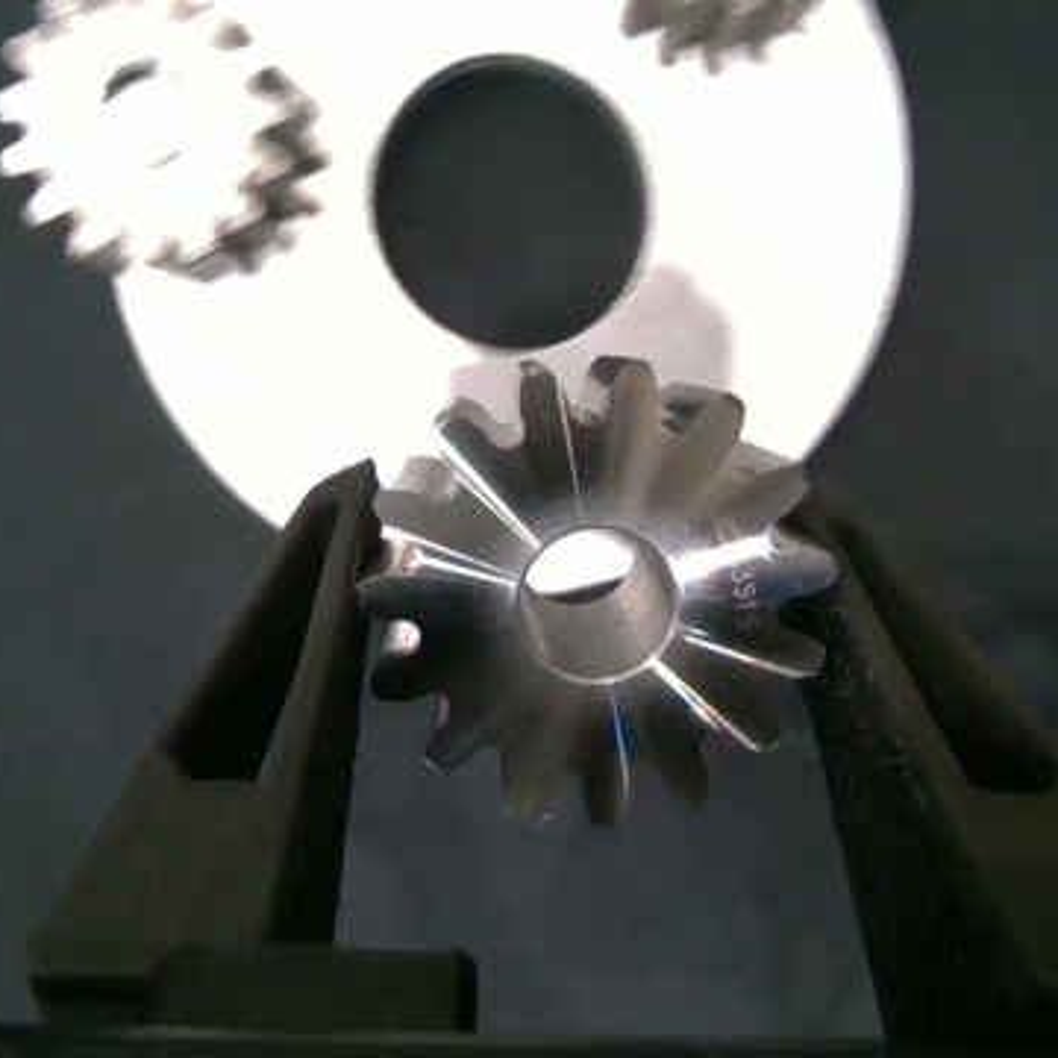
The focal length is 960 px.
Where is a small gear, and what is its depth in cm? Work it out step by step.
Position in the image: (166, 148)
Edges: (19, 139), (312, 139)
Apparent size = 312 - 19 = 293 px
Actual size ≈ 4.6 cm
Depth = focal length · actual size / apparent size = 960 · 4.6 / 293 = 15.1 cm
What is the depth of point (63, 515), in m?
0.181
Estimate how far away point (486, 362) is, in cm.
17.3
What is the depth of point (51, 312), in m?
0.175
